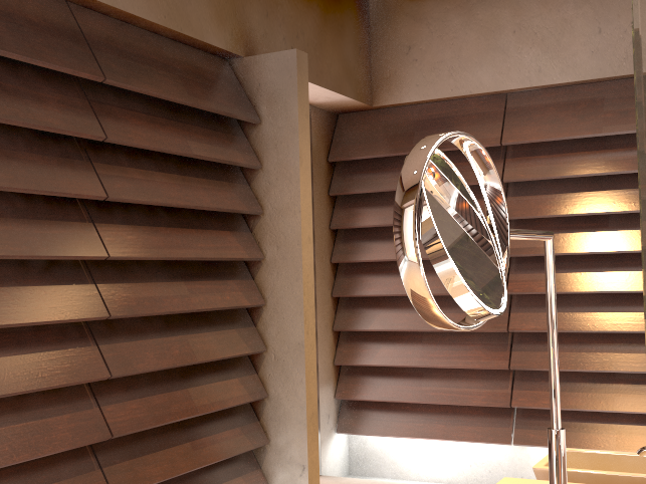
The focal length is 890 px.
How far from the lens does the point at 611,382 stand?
437 centimetres

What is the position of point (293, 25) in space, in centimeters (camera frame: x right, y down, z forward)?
(-14, -101, 417)

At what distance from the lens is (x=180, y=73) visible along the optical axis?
3315 millimetres

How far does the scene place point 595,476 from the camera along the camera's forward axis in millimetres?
2812

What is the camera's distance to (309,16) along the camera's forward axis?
4.32 meters

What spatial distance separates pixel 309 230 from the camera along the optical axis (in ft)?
12.1

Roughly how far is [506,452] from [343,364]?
977 mm

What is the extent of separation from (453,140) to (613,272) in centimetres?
374

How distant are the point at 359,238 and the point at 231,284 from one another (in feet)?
5.13

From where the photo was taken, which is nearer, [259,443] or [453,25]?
[259,443]

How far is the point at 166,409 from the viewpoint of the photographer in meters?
3.07

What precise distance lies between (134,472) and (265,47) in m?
1.94

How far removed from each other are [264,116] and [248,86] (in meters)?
0.16

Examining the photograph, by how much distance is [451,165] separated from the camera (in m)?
0.88

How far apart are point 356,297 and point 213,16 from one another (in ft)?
6.55

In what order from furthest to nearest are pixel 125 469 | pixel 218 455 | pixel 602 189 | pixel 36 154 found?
pixel 602 189, pixel 218 455, pixel 125 469, pixel 36 154

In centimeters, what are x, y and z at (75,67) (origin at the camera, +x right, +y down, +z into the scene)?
(-76, -54, 271)

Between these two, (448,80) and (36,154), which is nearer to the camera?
(36,154)

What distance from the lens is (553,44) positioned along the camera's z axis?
14.9ft

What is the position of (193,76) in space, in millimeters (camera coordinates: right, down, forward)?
(-497, -633, 3396)

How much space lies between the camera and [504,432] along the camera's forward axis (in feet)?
14.9

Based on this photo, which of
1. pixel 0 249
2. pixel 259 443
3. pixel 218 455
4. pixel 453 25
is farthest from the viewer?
pixel 453 25

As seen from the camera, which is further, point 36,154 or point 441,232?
point 36,154
